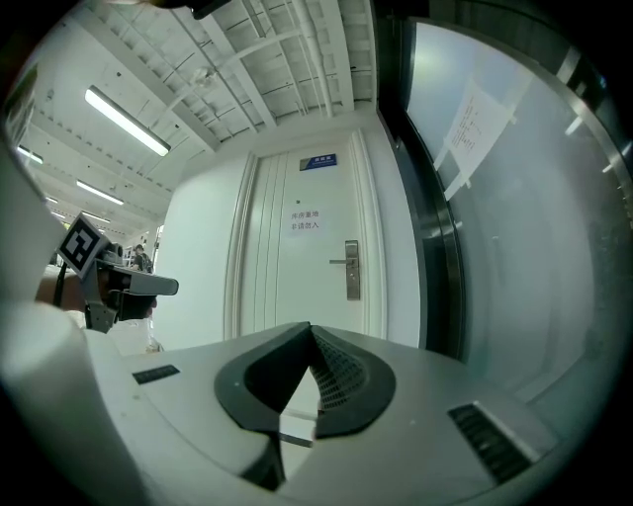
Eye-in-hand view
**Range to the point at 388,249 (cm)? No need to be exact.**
It's roughly 79 centimetres from the lens.

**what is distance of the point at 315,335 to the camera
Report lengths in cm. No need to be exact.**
I'd say 10 centimetres.

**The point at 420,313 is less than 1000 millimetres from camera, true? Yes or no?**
yes

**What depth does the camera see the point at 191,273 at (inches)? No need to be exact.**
About 41 inches from the camera.

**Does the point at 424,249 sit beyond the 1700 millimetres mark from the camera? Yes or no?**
no

